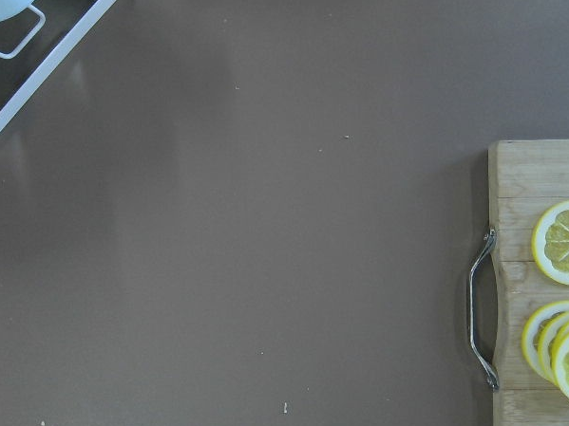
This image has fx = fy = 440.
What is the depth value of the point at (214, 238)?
0.335 m
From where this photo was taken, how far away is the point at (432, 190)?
0.327 m
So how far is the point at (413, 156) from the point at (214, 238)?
0.161 m
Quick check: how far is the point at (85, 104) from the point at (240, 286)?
0.184 m
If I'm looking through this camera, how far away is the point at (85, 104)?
0.341 m
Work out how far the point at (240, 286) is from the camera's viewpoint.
0.333 m
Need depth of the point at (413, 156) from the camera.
0.328 m
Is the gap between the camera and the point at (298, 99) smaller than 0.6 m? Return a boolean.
true
